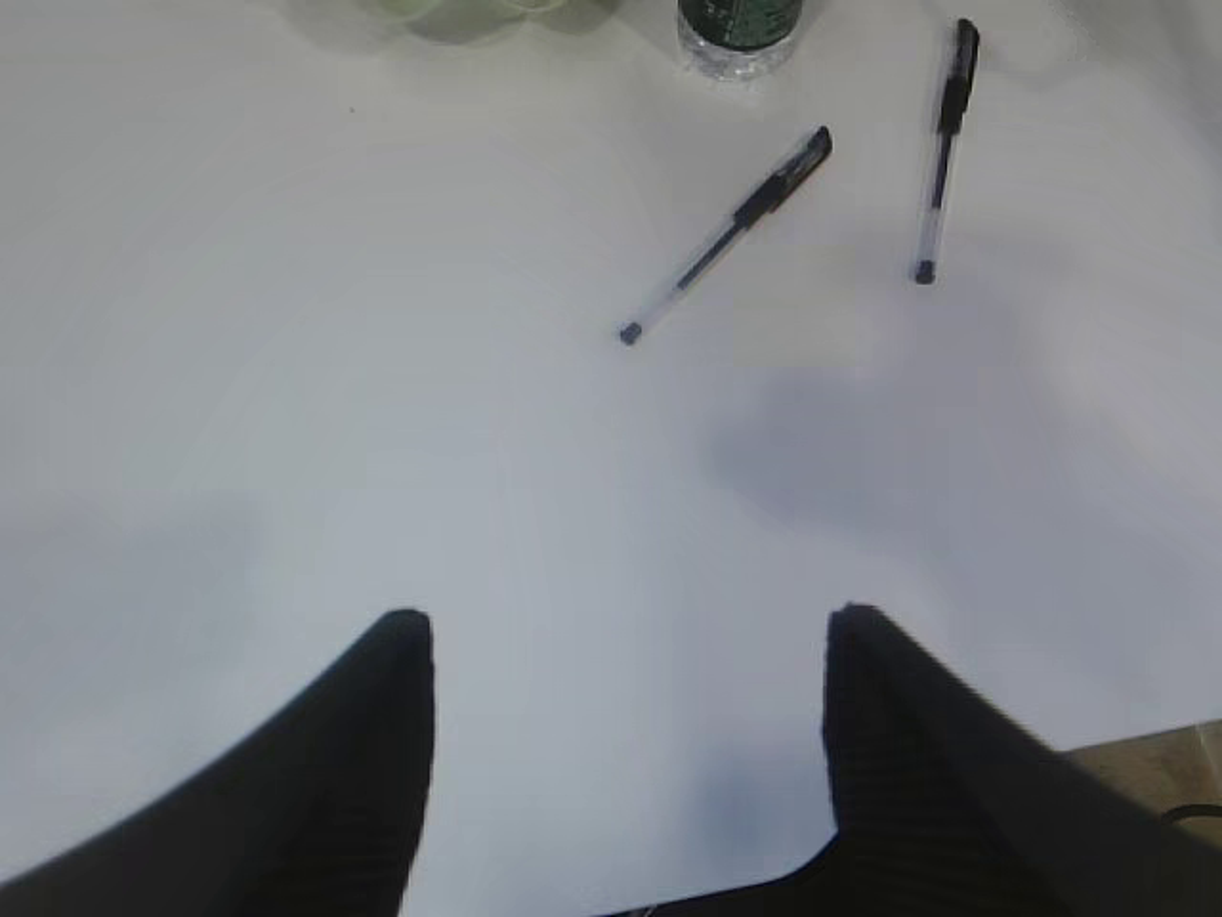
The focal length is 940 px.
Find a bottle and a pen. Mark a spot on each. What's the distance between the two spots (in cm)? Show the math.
Bottle: pixel (736, 39), depth ≈ 44.5 cm
Pen: pixel (787, 180), depth ≈ 45.6 cm
Gap across the image ≈ 6.9 cm
Depth gap = 45.6 - 44.5 = 1.1 cm
Total distance = √(gap across the image² + depth gap²) = √(6.9² + 1.1²) = 7.0 cm
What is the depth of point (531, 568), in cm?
40.3
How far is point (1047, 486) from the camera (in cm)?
42.6
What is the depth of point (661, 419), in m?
0.42
